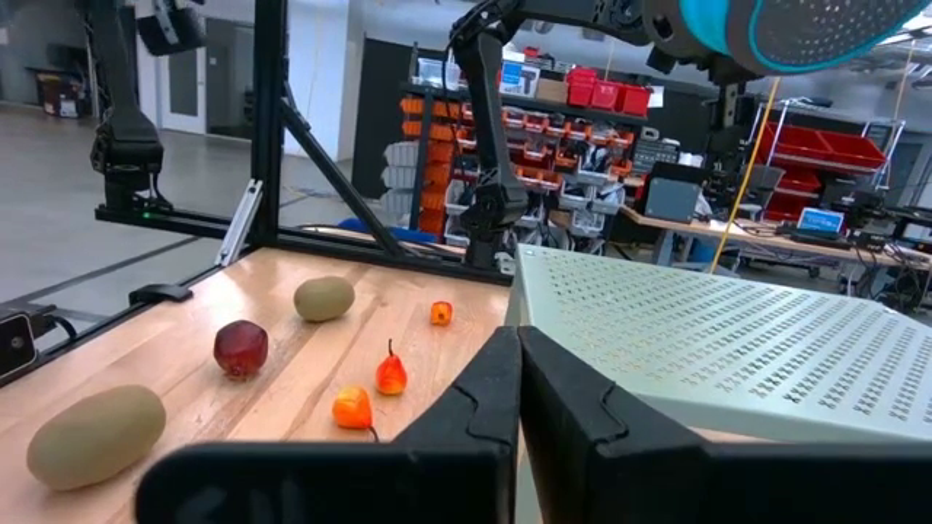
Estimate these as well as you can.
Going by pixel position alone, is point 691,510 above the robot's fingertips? No.
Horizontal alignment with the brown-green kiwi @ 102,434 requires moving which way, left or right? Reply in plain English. To grasp the brown-green kiwi @ 102,434, the jaws have to slide left.
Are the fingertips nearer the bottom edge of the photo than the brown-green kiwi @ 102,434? No.
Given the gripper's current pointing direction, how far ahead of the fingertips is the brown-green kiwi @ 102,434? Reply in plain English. Projected onto the approach axis, the distance from the fingertips to the brown-green kiwi @ 102,434 comes to 131 millimeters.
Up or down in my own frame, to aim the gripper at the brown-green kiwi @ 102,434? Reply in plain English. In gripper coordinates, pointing straight at the brown-green kiwi @ 102,434 requires the gripper to move down.
